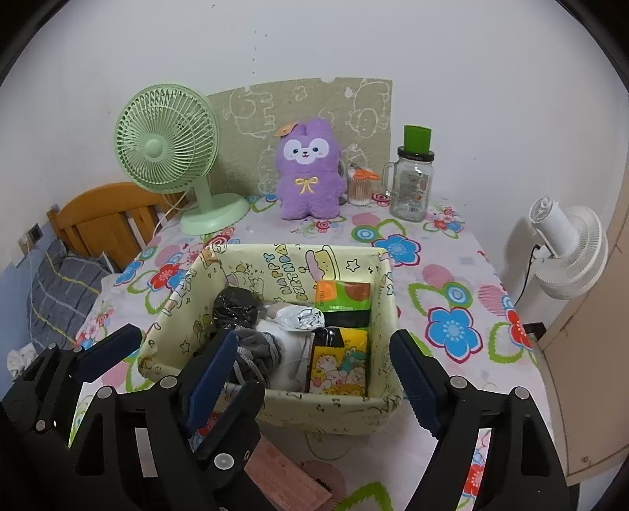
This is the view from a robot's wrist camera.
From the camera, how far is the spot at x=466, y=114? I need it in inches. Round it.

16 inches

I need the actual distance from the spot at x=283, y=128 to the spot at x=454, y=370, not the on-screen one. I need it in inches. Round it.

21 inches

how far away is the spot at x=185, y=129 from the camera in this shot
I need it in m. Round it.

0.30 metres

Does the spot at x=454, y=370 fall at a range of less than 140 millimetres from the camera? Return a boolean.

false

